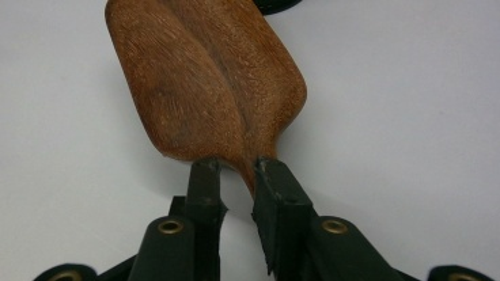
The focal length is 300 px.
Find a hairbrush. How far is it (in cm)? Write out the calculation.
Position in the image: (201, 75)
Edge pixels: (139, 112), (291, 58)
Span in pixels = sqrt((291 - 139)^2 + (112 - 58)^2) = 161 px
Physical span ≈ 8.0 cm
Distance = focal length * physical span / span in pixels = 300 * 8.0 / 161 = 14.9 cm
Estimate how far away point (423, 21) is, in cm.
18.9
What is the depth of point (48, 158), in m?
0.184
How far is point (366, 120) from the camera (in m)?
0.161
